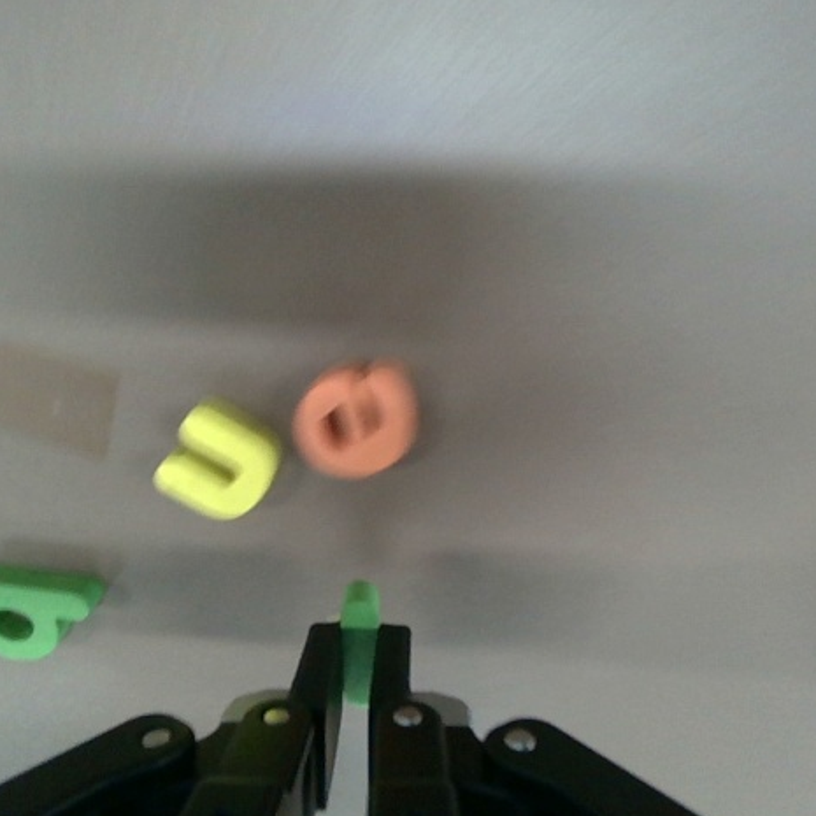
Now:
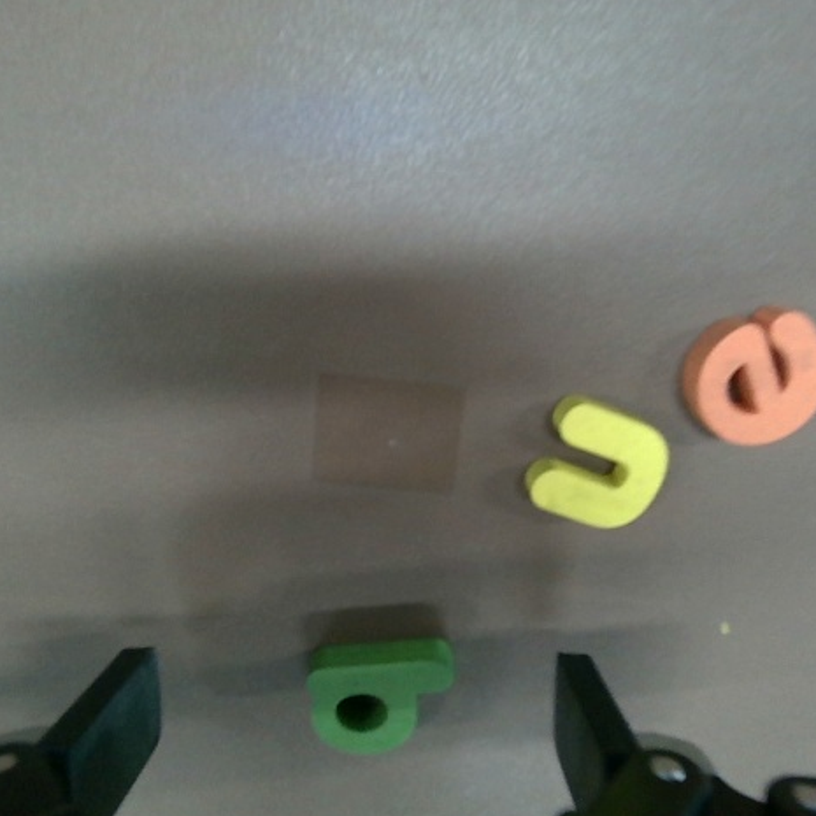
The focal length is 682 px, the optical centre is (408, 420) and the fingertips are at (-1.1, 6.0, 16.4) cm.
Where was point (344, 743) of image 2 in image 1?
out of view
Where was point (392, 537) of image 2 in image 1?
[52, 485]
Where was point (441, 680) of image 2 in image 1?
[78, 611]
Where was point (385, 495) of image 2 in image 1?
[47, 449]
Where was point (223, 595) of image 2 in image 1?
out of view
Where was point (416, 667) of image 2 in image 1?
[58, 597]
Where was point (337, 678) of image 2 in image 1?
out of view
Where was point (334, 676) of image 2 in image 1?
out of view
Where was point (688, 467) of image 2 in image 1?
[305, 482]
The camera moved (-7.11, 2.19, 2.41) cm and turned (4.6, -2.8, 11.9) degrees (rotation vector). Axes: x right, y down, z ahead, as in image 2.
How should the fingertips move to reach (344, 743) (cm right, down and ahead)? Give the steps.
In image 1: out of view, so can't triangulate
Estimated depth ≈ 15.5 cm
Right of the camera = (x - centre x) × depth / focal length = (344 - 408) × 15.5 / 682 = -1.5 cm
Down from the camera = (y - centre y) × depth / focal length = (743 - 420) × 15.5 / 682 = 7.3 cm
From the fingertips = (right, down, depth) - fingertips = (-1.5, 7.3, 15.5) - (-1.1, 6.0, 16.4) = (-0.4, 1.3, -0.9) cm
Between the fingers? maybe
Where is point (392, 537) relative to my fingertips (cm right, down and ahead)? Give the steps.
In image 1: (52, 485)
Lens distortion: small
Without the rotation = (52, 485) rotated by (-4.6, 2.8, -11.9) degrees = (115, 607)
Shift in x = 115 - 392 = -277 px
Pixels from centre = 115 - 408 = -293 px
Depth = (focal length × move right - pixels from centre × move ahead) / shift = (682 × (-7.11) - (-293) × 2.41) / (-277) = (-4849.02 - (-706.13)) / (-277) = -4142.89 / (-277) = 15.0 cm
Right of the camera = (x - centre x) × depth / focal length = (392 - 408) × 15.0 / 682 = -0.4 cm
Down from the camera = (y - centre y) × depth / focal length = (537 - 420) × 15.0 / 682 = 2.6 cm
From the fingertips = (right, down, depth) - fingertips = (-0.4, 2.6, 15.0) - (-1.1, 6.0, 16.4) = (0.7, -3.4, -1.4) cm
Between the fingers? no
